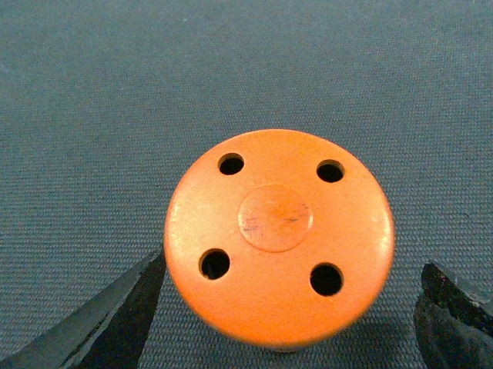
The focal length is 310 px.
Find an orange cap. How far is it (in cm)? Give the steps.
Position in the image: (279, 239)
Edges: (173, 196), (384, 280)
Apparent size = sqrt((384 - 173)^2 + (280 - 196)^2) = 227 px
True size ≈ 5.3 cm
Distance from the camera = focal length * true size / apparent size = 310 * 5.3 / 227 = 7.2 cm
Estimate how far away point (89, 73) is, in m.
0.224
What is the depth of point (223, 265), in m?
0.075
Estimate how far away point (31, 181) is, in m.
0.174
